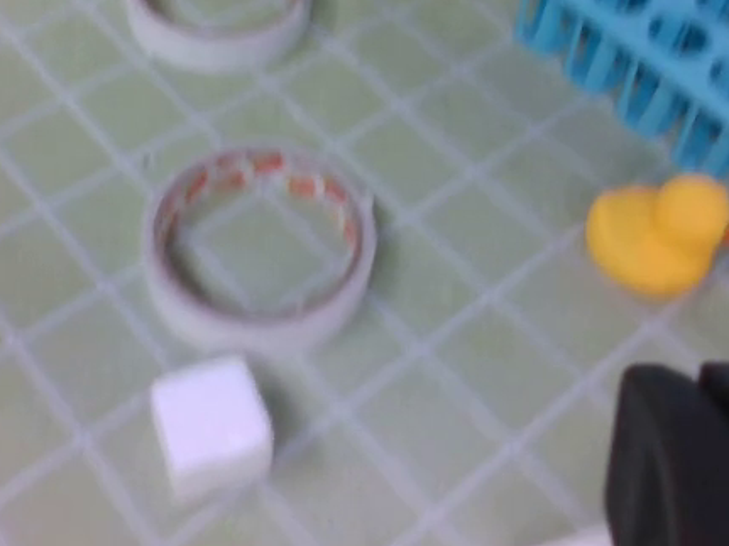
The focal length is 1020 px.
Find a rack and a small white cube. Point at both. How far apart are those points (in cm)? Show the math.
Rack: pixel (658, 24), depth ≈ 48.9 cm
Small white cube: pixel (210, 420), depth ≈ 36.3 cm
Offset in the image plane ≈ 25.8 cm
Depth offset = 48.9 - 36.3 = 12.6 cm
Distance = sqrt(offset in the image plane^2 + depth offset^2) = sqrt(25.8^2 + 12.6^2) = 28.7 cm
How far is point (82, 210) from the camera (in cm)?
45.6
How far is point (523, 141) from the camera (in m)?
0.494
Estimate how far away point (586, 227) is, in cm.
46.0
